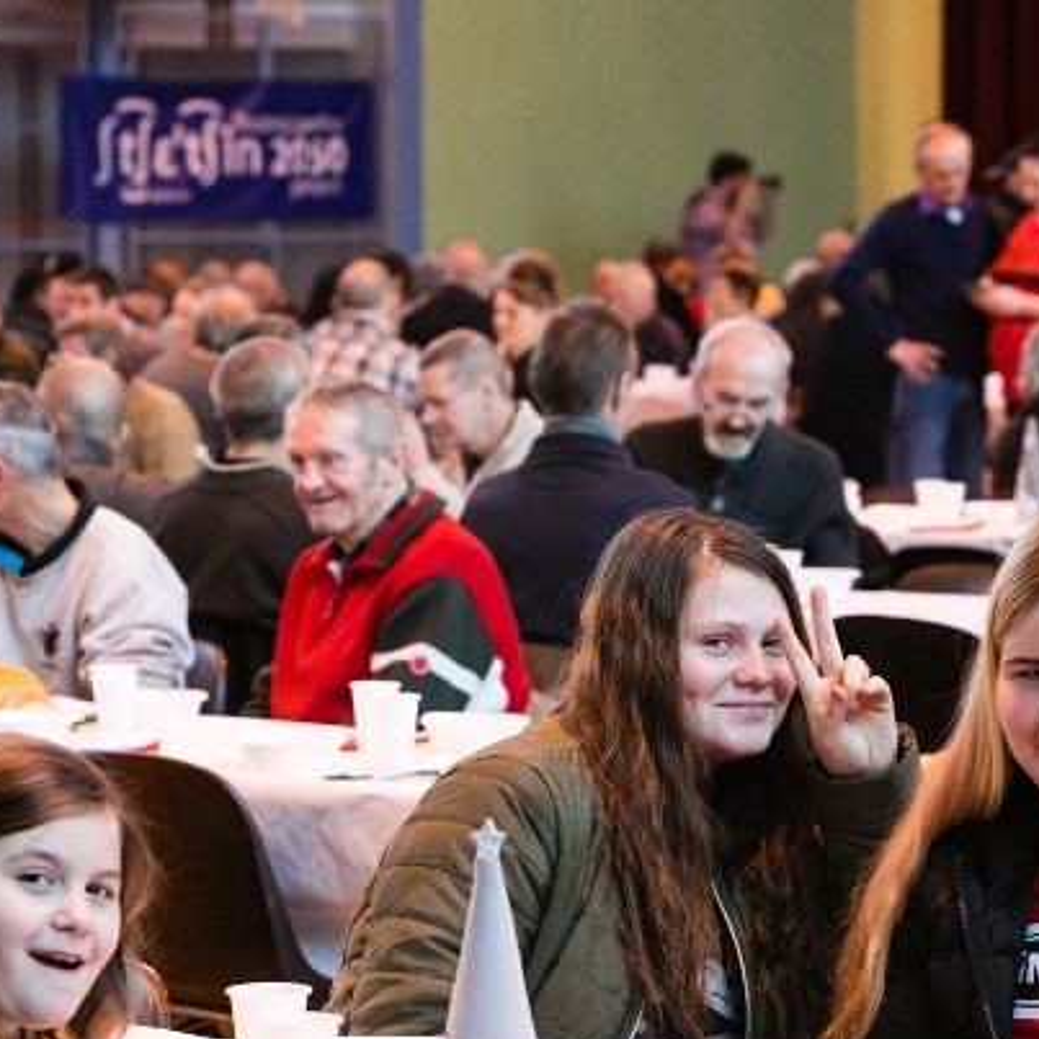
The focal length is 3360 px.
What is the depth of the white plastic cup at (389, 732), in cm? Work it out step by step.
Edge pixels: (385, 681), (385, 769)
Physical span ≈ 13.4 cm
Span in pixels = 769 − 681 = 88 px
Distance from the camera = focal length × physical span / span in pixels = 3360 × 13.4 / 88 = 511.6 cm
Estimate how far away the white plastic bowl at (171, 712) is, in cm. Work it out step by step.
Edge pixels: (136, 701), (206, 701)
Physical span ≈ 11.7 cm
Span in pixels = 206 − 136 = 70 px
Distance from the camera = focal length × physical span / span in pixels = 3360 × 11.7 / 70 = 561.6 cm
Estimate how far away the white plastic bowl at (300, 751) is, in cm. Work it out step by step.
Edge pixels: (239, 744), (341, 754)
Physical span ≈ 15.8 cm
Span in pixels = √((341 − 239)² + (754 − 744)²) = 102 px
Distance from the camera = focal length × physical span / span in pixels = 3360 × 15.8 / 102 = 520.5 cm
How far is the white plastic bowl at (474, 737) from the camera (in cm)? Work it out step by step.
Edge pixels: (420, 723), (528, 723)
Physical span ≈ 16.7 cm
Span in pixels = 528 − 420 = 108 px
Distance from the camera = focal length × physical span / span in pixels = 3360 × 16.7 / 108 = 519.6 cm
